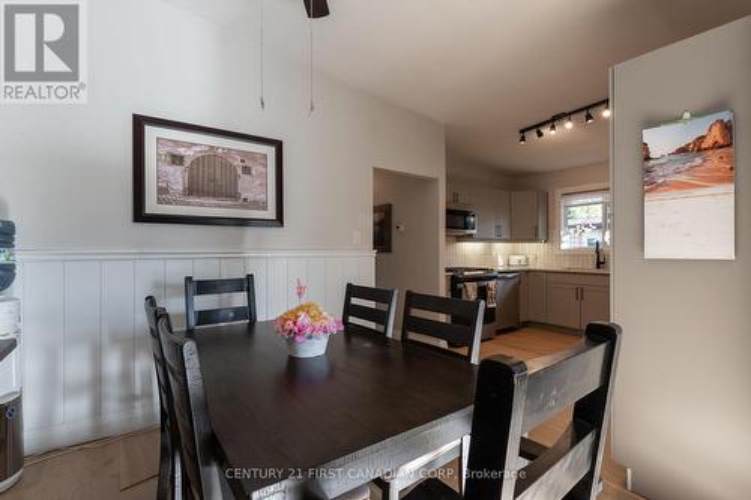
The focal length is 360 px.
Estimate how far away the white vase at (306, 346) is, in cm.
132.7
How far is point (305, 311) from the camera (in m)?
1.316
